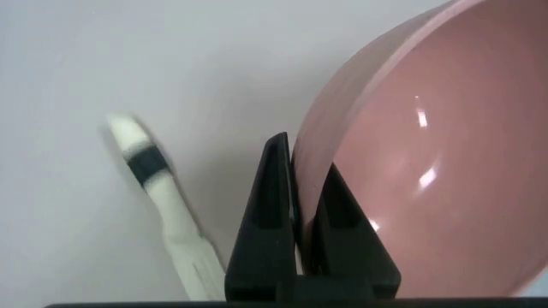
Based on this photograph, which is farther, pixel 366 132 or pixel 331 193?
pixel 366 132

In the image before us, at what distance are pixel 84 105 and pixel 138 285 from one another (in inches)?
5.42

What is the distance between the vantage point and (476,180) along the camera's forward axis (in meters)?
0.146

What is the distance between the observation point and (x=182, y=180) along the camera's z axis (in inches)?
8.25

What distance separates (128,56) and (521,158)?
0.271 metres

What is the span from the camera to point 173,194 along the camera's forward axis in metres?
0.196

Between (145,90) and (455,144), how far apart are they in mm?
217

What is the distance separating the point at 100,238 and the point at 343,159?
168 mm

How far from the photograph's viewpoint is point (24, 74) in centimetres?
21.0

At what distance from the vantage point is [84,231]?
18.7cm

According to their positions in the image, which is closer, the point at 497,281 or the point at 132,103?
the point at 497,281

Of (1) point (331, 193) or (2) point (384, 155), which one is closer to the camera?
(1) point (331, 193)

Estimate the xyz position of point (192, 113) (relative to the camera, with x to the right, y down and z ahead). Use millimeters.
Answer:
(-65, -35, 227)

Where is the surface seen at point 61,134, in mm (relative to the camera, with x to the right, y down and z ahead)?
(-153, -16, 202)

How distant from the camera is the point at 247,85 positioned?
24.5cm

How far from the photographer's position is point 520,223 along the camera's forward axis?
0.451ft

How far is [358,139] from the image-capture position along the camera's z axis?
0.436ft

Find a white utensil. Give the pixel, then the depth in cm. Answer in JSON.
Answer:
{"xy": [166, 218], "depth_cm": 19.0}
